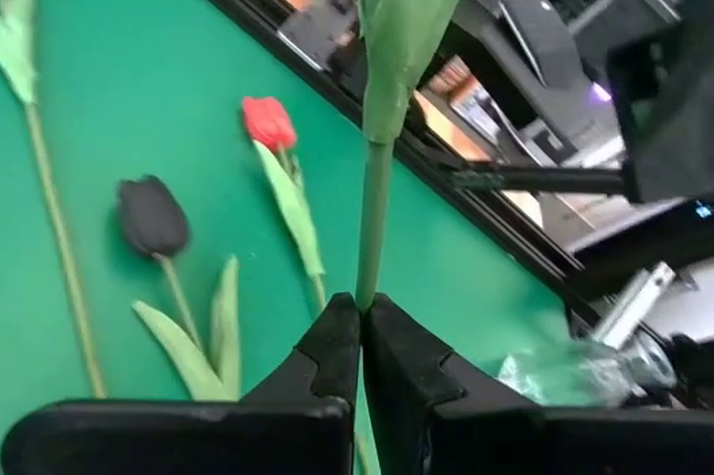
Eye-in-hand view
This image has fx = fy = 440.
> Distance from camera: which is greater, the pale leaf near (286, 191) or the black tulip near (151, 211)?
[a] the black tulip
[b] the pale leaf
b
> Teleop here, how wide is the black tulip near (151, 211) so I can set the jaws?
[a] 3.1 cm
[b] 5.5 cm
a
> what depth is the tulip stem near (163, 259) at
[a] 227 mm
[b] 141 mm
a
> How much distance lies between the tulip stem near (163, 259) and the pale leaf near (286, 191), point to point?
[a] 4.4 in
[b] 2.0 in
a
